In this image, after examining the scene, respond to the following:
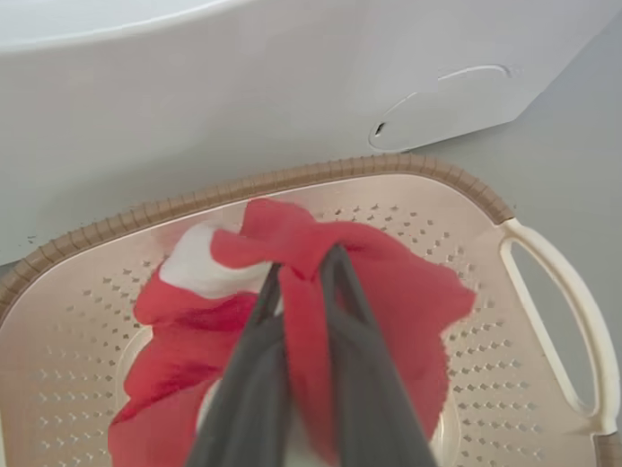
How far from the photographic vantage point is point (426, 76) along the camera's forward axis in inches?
10.83

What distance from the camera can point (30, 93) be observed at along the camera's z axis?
19.8 centimetres

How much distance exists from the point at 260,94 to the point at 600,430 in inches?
9.98

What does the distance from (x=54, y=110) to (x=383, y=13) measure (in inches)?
6.50

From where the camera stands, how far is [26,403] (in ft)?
0.745

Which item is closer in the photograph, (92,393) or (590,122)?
(92,393)

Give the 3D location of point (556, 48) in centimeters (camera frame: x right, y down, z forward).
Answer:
(16.4, -12.4, 28.7)

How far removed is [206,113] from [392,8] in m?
0.112

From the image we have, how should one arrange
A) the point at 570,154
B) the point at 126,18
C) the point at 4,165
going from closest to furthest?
1. the point at 126,18
2. the point at 4,165
3. the point at 570,154

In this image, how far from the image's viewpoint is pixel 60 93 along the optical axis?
8.05 inches

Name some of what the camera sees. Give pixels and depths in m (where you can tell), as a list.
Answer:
- basket (323,175): 0.253 m
- red jersey (404,296)

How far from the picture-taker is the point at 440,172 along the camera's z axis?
25.7 centimetres

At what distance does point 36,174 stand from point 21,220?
0.063m

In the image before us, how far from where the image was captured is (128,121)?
0.236 metres

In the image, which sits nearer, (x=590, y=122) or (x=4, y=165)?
(x=4, y=165)

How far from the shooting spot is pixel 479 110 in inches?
13.43

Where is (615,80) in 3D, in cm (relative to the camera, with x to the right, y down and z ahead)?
(33.5, -16.9, 47.2)

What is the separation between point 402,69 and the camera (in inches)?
10.27
